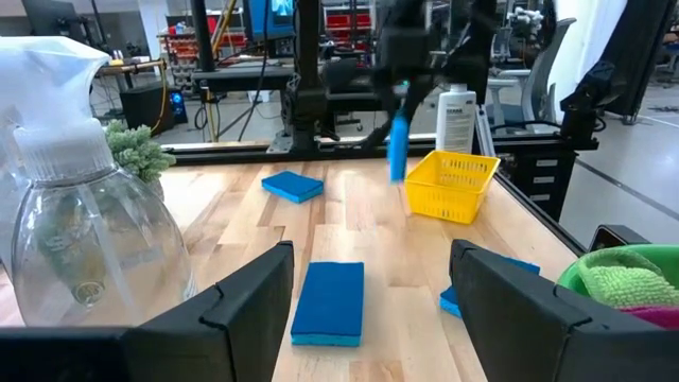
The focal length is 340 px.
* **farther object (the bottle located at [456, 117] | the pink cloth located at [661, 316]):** bottle
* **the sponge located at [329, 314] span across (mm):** 63
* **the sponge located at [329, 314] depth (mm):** 326
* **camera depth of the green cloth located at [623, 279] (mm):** 149
